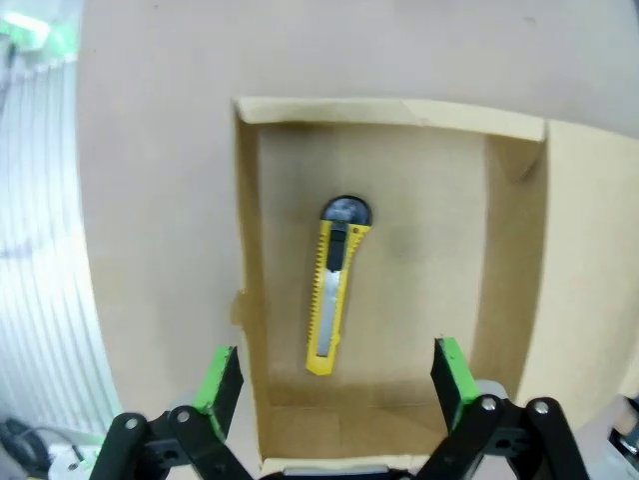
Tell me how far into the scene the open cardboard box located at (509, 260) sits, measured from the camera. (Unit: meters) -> 0.240m, roughly.
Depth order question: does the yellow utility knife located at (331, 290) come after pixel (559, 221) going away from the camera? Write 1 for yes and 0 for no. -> 1
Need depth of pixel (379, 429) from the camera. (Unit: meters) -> Roughly 0.262m from the viewpoint.
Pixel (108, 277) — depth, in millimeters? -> I'd estimate 280mm.
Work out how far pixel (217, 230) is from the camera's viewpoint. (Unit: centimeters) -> Its depth is about 27.4cm.
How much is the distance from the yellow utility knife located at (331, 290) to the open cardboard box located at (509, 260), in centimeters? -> Close to 13.6cm.
